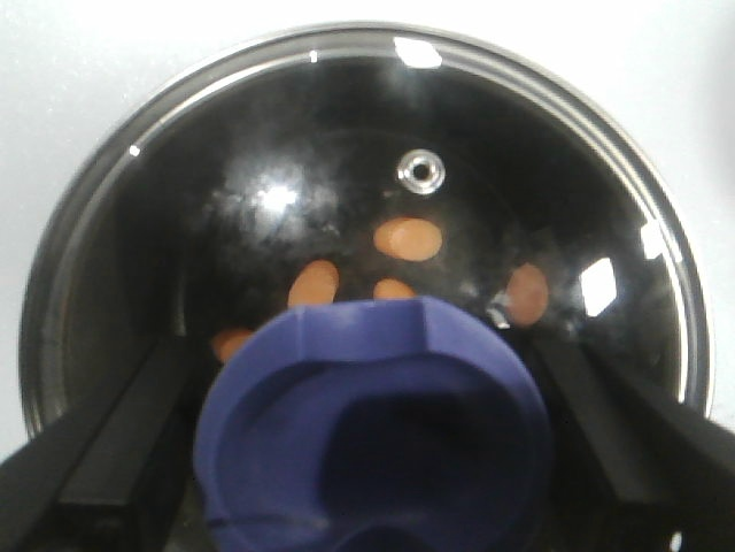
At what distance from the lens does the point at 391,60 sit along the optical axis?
13.8 cm

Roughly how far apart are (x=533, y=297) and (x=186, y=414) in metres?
0.17

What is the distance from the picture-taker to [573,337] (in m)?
0.20

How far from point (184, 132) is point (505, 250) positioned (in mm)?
139

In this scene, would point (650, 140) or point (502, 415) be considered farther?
point (650, 140)

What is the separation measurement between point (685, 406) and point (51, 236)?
142 millimetres

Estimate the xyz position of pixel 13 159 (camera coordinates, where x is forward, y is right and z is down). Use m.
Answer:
(0.226, -0.141, -0.036)

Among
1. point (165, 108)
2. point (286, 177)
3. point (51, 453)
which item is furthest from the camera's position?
point (286, 177)

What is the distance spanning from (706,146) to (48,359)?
0.25m

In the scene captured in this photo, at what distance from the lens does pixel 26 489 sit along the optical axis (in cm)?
6.8

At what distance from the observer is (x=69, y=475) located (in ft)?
0.23

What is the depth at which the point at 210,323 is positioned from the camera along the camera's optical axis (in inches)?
9.23

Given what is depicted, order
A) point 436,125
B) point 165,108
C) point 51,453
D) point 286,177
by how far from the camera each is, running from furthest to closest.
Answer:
1. point 286,177
2. point 436,125
3. point 165,108
4. point 51,453

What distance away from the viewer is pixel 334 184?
0.23 metres

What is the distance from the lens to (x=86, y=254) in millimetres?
145

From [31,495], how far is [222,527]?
27 mm

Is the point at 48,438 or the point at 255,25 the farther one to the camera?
the point at 255,25

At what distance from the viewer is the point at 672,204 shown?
0.447ft

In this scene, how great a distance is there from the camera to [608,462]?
78 millimetres

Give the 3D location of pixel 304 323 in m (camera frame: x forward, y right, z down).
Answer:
(0.082, -0.009, 0.011)

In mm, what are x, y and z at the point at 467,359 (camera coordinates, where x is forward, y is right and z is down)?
(83, 15, 16)

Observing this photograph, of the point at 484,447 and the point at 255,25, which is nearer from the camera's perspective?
the point at 484,447

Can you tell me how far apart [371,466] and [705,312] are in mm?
104
